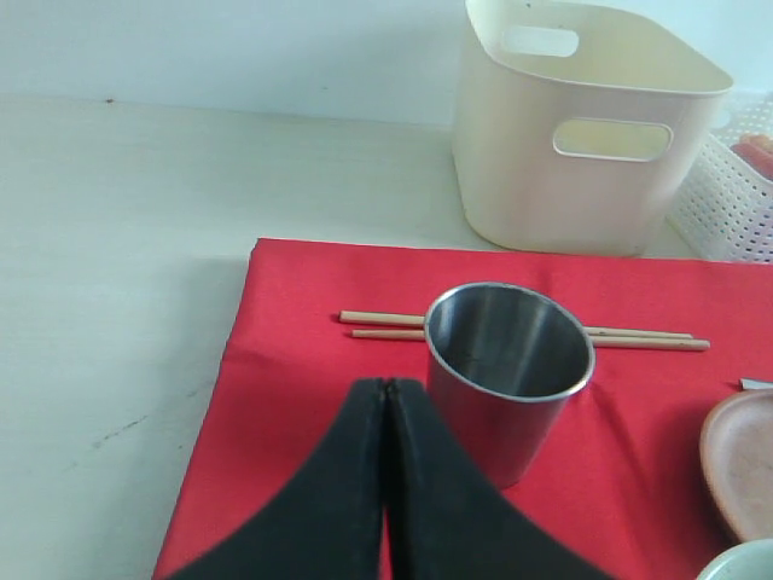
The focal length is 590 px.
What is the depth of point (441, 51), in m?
0.620
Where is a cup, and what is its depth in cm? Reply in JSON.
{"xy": [507, 364], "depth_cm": 31.4}
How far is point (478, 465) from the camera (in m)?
0.276
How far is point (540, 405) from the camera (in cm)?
24.3
